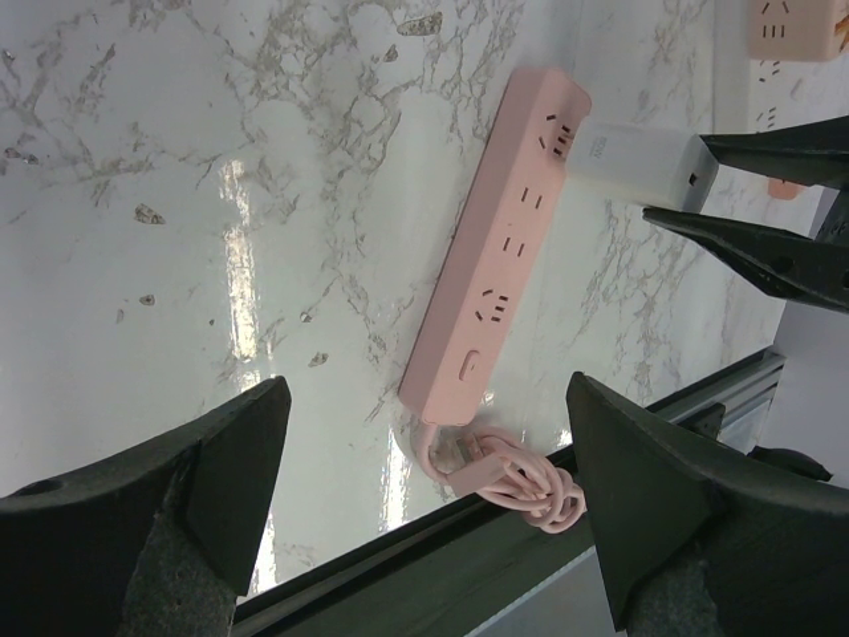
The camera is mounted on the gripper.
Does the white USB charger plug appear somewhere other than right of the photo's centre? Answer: no
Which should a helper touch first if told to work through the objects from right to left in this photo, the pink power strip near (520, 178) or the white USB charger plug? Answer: the white USB charger plug
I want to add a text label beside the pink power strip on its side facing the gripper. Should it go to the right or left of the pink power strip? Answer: left
